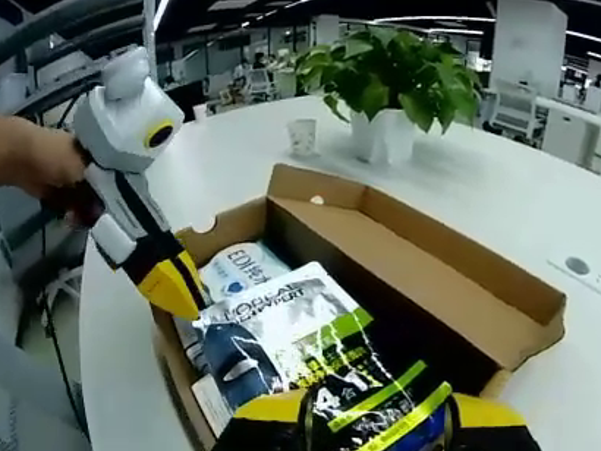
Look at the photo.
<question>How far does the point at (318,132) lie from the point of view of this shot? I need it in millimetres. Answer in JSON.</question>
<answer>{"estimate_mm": 939}</answer>
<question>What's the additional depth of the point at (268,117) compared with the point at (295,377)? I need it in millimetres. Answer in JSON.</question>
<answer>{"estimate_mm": 1067}</answer>
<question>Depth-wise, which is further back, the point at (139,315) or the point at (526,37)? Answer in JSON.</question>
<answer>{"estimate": "point at (526,37)"}</answer>
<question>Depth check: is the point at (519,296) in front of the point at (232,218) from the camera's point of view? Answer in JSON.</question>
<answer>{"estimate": true}</answer>
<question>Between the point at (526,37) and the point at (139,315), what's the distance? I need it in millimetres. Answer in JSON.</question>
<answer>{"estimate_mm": 5877}</answer>
